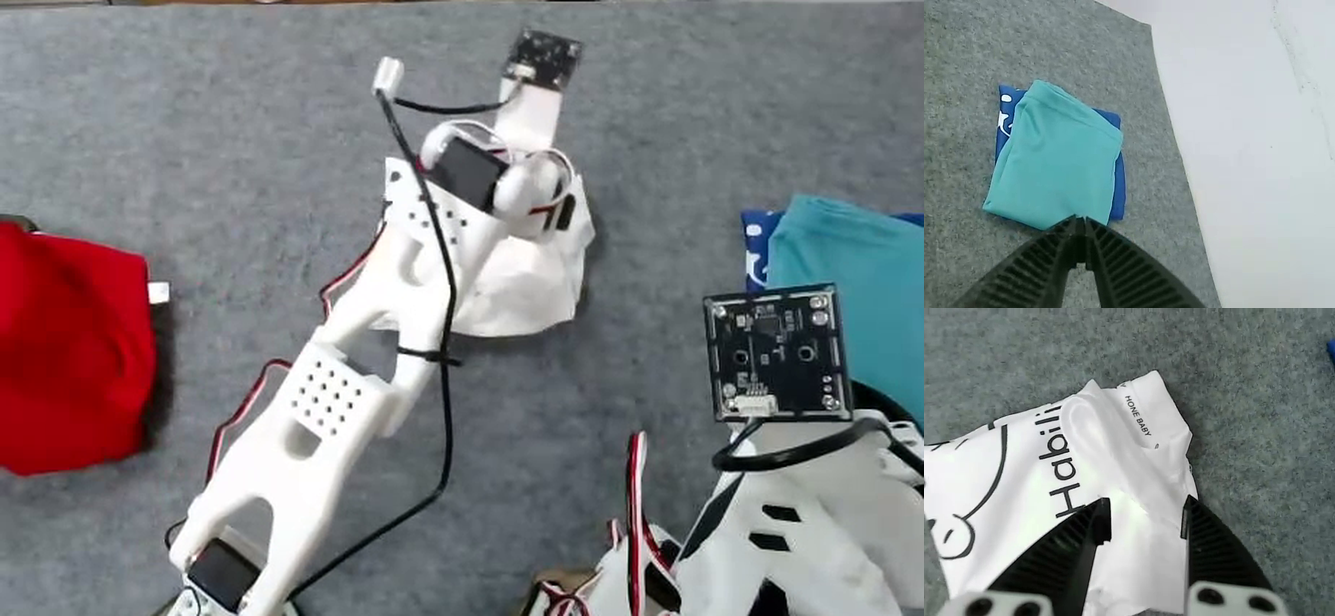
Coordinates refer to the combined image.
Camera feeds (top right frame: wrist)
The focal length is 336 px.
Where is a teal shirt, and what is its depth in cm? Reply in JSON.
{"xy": [1056, 167], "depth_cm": 38.1}
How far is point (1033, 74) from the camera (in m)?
0.46
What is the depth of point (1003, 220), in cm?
35.7
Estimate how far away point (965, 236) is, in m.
0.33
